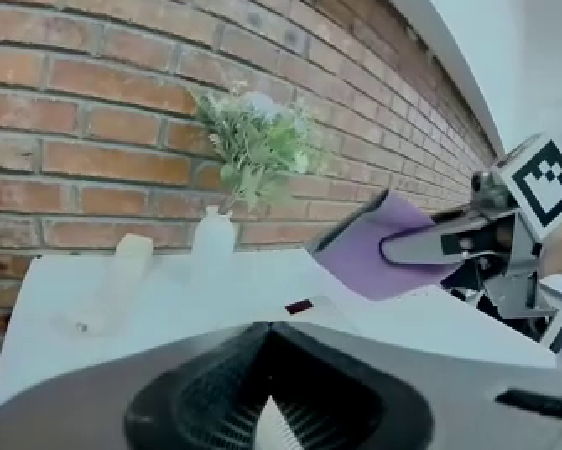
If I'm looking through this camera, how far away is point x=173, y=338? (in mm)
270

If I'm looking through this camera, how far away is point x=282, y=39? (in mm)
412

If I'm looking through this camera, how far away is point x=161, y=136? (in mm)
360

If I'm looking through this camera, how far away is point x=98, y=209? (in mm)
341

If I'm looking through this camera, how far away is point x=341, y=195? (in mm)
688

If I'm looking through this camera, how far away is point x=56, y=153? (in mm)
274

